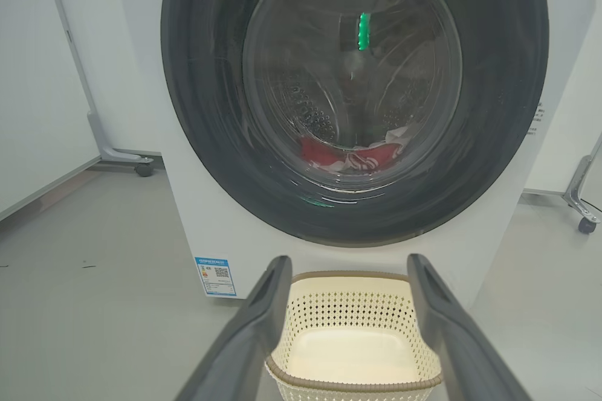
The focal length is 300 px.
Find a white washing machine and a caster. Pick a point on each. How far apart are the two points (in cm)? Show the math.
White washing machine: pixel (347, 113), depth ≈ 45.5 cm
Caster: pixel (587, 225), depth ≈ 99.2 cm
Offset in the image plane ≈ 84.3 cm
Depth offset = 99.2 − 45.5 = 53.7 cm
Total distance = √(offset in the image plane² + depth offset²) = √(84.3² + 53.7²) = 100.0 cm
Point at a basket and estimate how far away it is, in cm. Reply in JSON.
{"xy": [353, 364], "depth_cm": 51.4}
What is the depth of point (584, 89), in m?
0.86
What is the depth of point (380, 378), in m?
0.49
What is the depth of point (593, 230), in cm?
101.6
